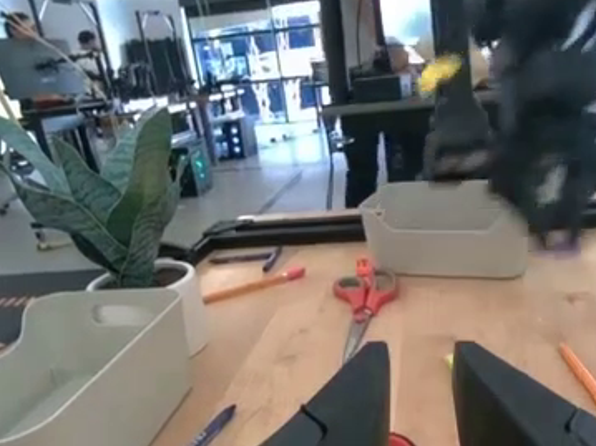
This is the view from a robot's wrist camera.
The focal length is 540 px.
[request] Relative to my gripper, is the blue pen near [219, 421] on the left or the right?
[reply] left
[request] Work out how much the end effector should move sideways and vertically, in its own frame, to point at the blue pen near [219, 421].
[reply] left 123 millimetres; down 181 millimetres
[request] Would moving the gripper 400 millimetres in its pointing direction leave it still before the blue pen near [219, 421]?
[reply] no
